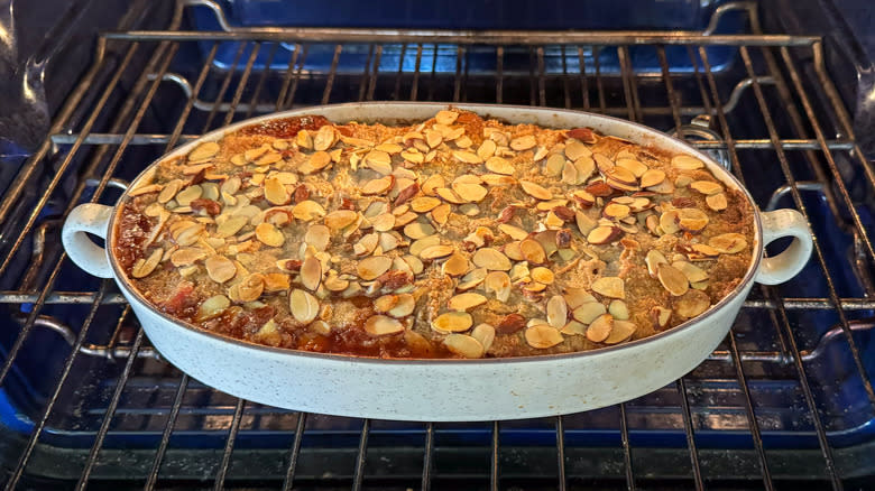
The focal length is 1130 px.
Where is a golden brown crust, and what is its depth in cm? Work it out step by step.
Pixel: (432, 237)
Edges: (118, 237), (751, 241)
Apparent span = √((751 − 118)² + (241 − 237)²) = 633 px
Real span ≈ 37.3 cm
Distance = focal length × real span ÷ apparent span = 1130 × 37.3 ÷ 633 = 66.6 cm
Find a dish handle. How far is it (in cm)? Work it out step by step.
Pixel: (791, 252)
Edges: (776, 284), (790, 210)
Apparent span = √((790 − 776)² + (284 − 210)²) = 75 px
Real span ≈ 4.3 cm
Distance = focal length × real span ÷ apparent span = 1130 × 4.3 ÷ 75 = 64.8 cm
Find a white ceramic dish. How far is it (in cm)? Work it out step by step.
Pixel: (449, 377)
Edges: (79, 265), (802, 265)
Apparent span = 802 − 79 = 723 px
Real span ≈ 38.8 cm
Distance = focal length × real span ÷ apparent span = 1130 × 38.8 ÷ 723 = 60.6 cm
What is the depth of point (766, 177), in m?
0.874
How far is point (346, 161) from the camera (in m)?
0.728
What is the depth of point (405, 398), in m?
0.605
